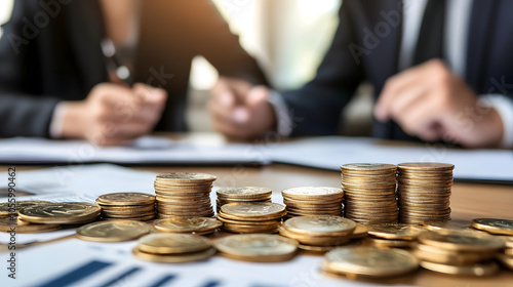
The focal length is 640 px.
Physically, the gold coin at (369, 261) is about 25 millimeters in length.
